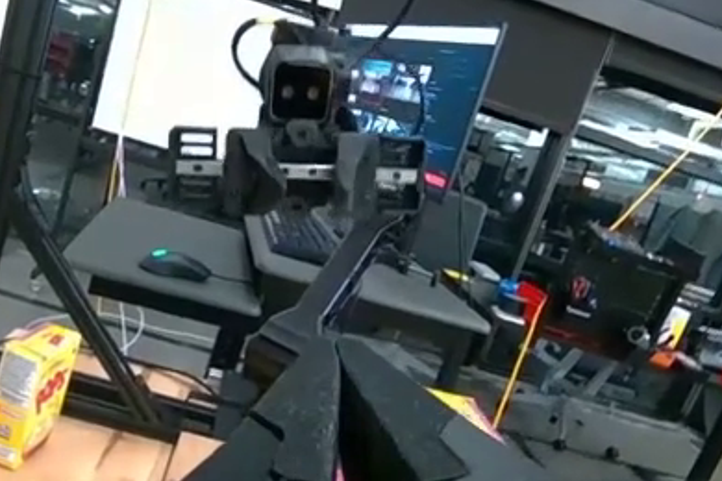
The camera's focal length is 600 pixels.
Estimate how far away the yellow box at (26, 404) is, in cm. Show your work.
Real size ~ 14.2 cm
Edge pixels: (7, 468), (50, 324)
Size in the image = sqrt((50 - 7)**2 + (468 - 324)**2) = 150 px
Distance = focal length * real size / size in the image = 600 * 14.2 / 150 = 56.8 cm
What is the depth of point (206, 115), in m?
3.098
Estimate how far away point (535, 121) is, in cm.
362.4
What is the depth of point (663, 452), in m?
3.552
